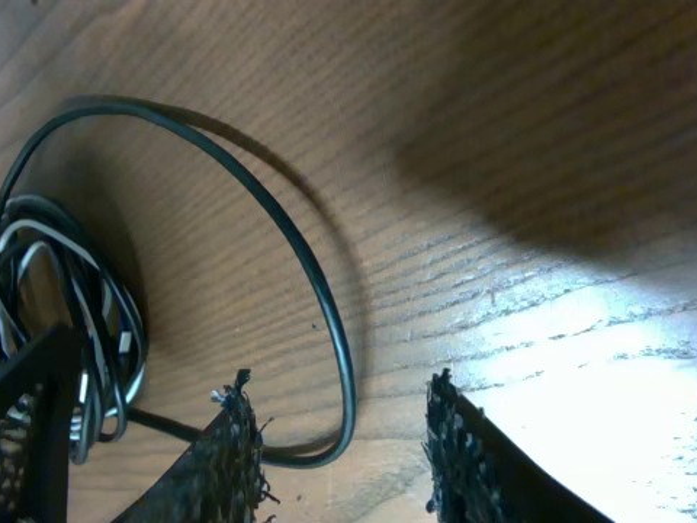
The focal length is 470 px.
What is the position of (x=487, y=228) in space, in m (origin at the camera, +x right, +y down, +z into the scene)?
(0.038, -0.009, 0.130)

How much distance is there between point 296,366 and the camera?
176 mm

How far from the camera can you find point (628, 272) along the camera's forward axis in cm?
11.7

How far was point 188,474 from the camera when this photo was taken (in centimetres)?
6.6

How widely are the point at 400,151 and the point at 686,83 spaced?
0.218 feet

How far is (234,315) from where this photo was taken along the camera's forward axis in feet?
0.603

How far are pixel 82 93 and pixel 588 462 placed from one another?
225 millimetres

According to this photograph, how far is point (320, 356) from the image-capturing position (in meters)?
0.169

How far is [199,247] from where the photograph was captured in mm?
182

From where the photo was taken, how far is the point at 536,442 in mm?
140

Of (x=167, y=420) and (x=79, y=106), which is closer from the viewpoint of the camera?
(x=79, y=106)

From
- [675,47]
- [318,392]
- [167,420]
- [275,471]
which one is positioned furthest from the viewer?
[167,420]

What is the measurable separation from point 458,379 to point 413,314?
0.024 meters

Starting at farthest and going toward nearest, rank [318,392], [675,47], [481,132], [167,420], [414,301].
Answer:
[167,420] > [318,392] > [414,301] > [481,132] > [675,47]

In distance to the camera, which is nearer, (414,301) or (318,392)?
(414,301)

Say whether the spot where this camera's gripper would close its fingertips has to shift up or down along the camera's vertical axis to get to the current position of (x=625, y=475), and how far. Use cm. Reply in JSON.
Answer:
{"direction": "down", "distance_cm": 2.4}

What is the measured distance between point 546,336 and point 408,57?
0.277ft

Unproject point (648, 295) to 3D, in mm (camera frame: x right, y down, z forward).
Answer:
(73, 8, 117)

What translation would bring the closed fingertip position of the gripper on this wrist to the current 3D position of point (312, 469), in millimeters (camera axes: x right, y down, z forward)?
(-11, 49, 92)

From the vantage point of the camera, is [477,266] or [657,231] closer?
[657,231]

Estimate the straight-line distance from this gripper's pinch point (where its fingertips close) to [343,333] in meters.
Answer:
0.064

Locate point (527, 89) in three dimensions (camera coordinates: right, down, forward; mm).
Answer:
(44, -42, 116)

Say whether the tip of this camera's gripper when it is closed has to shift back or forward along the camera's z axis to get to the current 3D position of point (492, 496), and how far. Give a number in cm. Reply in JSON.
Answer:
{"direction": "back", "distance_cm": 3.4}

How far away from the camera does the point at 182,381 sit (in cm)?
21.1

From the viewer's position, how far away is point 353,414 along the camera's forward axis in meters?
0.165

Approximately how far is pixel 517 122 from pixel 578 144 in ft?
0.050
